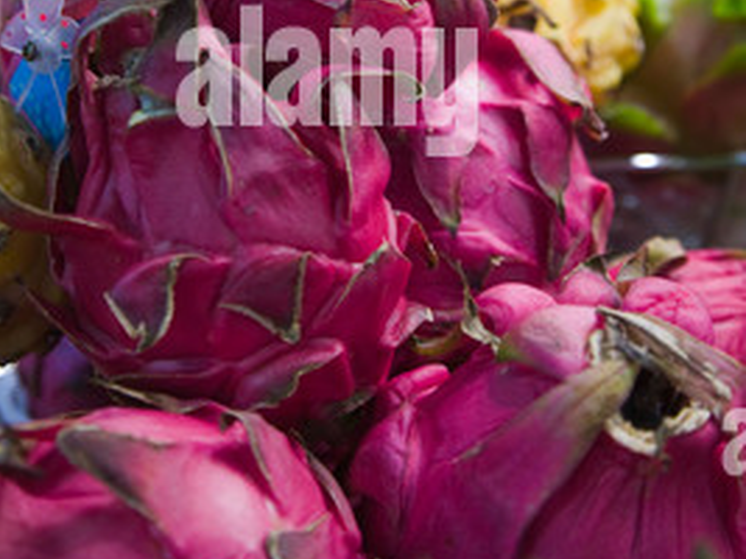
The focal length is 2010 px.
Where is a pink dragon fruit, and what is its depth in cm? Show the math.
Pixel: (219, 222)
Edges: (85, 26), (347, 412)
Size in pixels = √((347 - 85)² + (412 - 26)²) = 467 px
Real size ≈ 10.8 cm
Depth = focal length · real size / size in pixels = 2010 · 10.8 / 467 = 46.5 cm
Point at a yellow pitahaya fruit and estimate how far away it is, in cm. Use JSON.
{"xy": [574, 4], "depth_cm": 64.8}
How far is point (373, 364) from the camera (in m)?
0.483
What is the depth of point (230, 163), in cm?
46.0
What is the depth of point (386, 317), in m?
0.480
